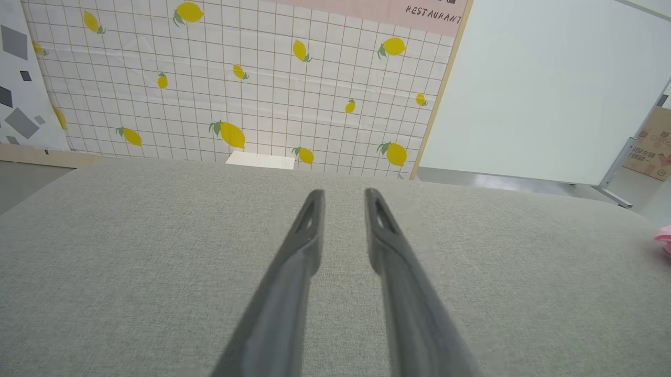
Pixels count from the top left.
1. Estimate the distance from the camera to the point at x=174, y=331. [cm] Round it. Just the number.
18
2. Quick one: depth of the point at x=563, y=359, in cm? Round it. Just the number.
20
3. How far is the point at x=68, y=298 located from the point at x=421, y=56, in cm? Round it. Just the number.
90
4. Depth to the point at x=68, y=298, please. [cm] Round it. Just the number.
18
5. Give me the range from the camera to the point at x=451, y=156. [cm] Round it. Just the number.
114
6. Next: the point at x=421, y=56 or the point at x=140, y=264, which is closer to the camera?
point at x=140, y=264
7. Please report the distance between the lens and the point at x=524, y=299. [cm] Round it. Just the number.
24
